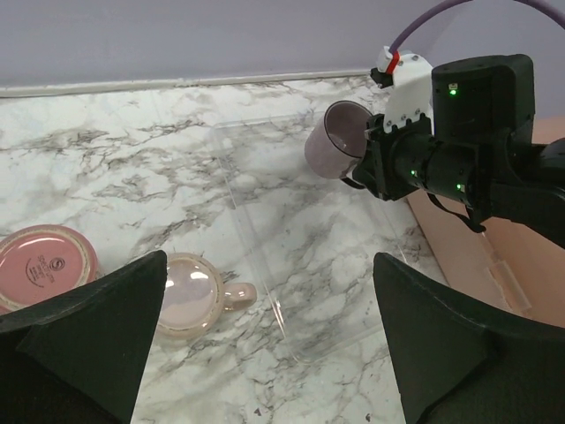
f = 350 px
Operator: Someone sees this photo directly on a screen. Which half, left or right, should they look at to find the mug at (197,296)?
Robot: left
Operator: If the image gets a direction arrow showing which way the mug must move to reach the gripper, does it point left or right?
Robot: right
